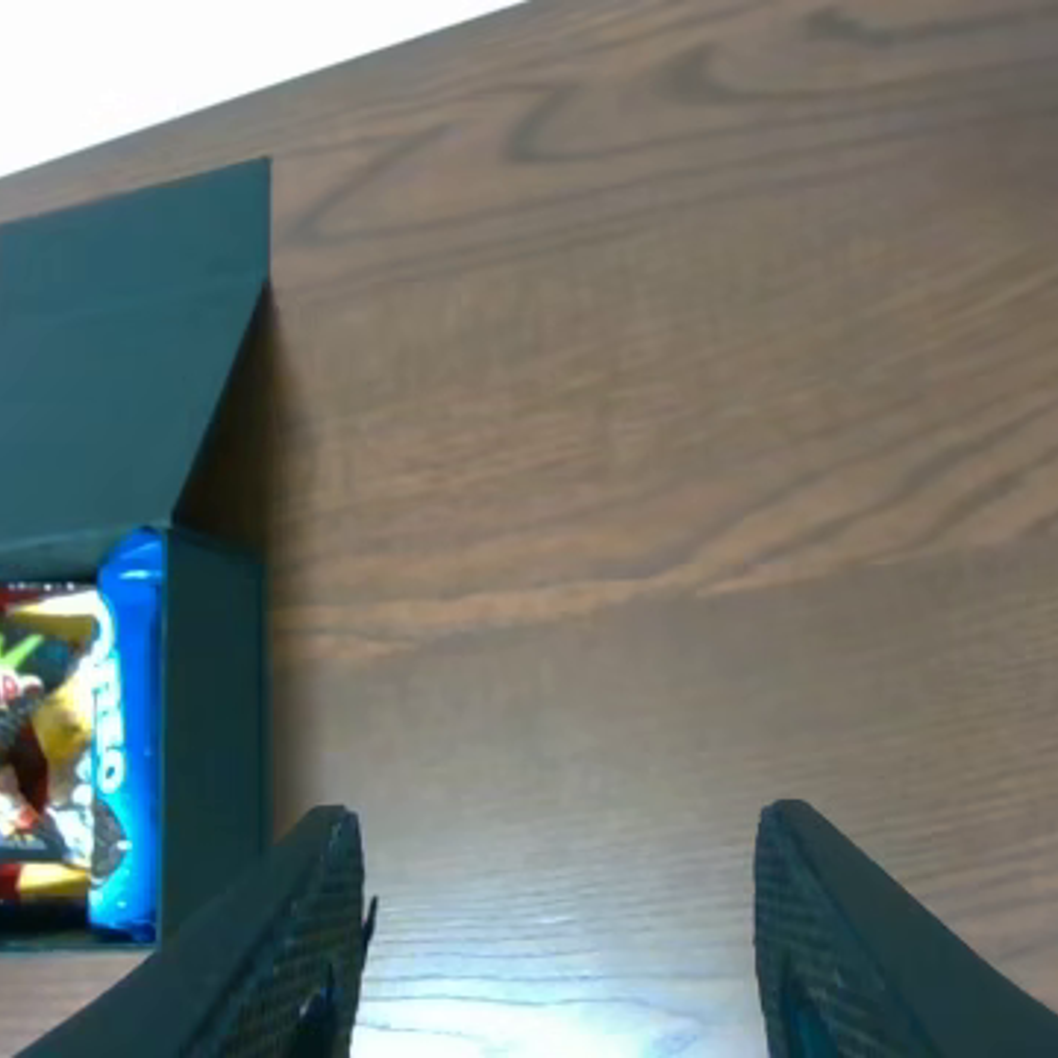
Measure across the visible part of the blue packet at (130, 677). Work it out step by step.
Real span ≈ 17.3 cm
Edge pixels: (123, 932), (134, 533)
Span in pixels = √((134 − 123)² + (932 − 533)²) = 399 px
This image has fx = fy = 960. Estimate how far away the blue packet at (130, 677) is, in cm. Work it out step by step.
Depth = focal length × real span / span in pixels = 960 × 17.3 / 399 = 41.6 cm
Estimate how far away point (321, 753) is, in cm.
47.3
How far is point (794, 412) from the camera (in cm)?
44.4
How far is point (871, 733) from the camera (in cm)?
40.6
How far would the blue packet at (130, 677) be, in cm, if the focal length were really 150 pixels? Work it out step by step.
Depth = focal length × real span / span in pixels = 150 × 17.3 / 399 = 6.5 cm
